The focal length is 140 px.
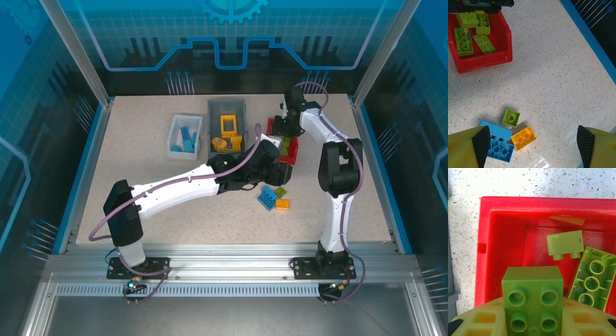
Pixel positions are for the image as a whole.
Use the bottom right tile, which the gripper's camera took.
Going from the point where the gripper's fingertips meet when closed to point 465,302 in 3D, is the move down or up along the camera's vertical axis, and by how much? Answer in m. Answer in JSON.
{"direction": "down", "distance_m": 0.037}

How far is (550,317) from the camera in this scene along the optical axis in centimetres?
6.7

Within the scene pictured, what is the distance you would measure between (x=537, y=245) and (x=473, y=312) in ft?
0.348

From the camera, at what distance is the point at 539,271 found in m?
0.076

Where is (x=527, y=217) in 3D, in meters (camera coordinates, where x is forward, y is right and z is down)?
(0.103, -0.003, -0.025)

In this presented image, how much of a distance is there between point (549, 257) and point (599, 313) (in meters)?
0.095

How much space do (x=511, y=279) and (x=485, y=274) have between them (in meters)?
0.033

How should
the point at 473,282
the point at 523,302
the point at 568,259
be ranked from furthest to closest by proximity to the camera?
1. the point at 473,282
2. the point at 568,259
3. the point at 523,302

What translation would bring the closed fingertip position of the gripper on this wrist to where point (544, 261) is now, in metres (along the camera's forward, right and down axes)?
(0.066, 0.013, -0.025)

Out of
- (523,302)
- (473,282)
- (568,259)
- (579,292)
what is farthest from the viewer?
(473,282)

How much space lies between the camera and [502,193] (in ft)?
0.558

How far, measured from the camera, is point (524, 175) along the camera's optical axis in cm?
16.2

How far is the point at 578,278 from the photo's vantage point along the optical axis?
0.432 ft

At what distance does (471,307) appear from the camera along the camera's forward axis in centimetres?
19.2

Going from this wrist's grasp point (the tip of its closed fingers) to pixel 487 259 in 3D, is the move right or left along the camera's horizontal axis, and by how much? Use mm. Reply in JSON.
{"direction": "left", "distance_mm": 31}

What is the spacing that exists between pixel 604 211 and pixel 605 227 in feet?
0.154

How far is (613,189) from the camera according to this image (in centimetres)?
14.1

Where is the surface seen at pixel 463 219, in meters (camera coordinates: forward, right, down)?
(0.186, -0.093, -0.044)

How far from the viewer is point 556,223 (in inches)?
4.92

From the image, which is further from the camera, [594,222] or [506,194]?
[506,194]

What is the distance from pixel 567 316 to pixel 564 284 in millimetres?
93

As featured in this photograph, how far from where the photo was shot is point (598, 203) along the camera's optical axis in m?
0.075

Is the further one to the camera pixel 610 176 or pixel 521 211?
pixel 610 176

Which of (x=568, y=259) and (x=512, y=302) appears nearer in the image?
(x=512, y=302)

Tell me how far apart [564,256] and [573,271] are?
2.0 centimetres

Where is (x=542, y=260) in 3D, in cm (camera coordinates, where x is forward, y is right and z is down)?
(16.0, 1.2, 1.0)

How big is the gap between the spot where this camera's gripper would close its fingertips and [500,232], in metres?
0.057
